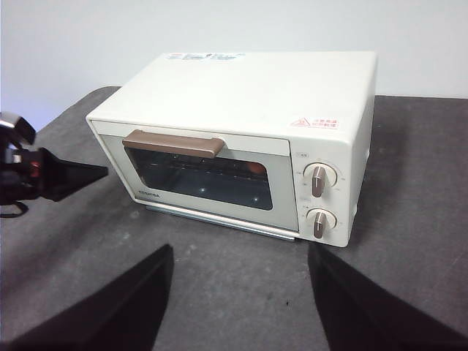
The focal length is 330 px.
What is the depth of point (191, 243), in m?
0.52
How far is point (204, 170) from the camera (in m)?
0.61
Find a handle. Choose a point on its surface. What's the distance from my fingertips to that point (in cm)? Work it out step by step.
Where the fingertips would meet: at (242, 253), depth ~ 12.3 cm
Handle: at (139, 139), depth ~ 41.6 cm
Ahead = object depth - fingertip depth = 41.6 - 12.3 = 29.3 cm
Right of the fingertips ~ -12.8 cm
Down from the fingertips ~ -7.4 cm
Total distance = sqrt(ahead**2 + right**2 + down**2) = sqrt(29.3**2 + (-12.8)**2 + (-7.4)**2) = 32.8 cm
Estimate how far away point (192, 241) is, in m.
0.53
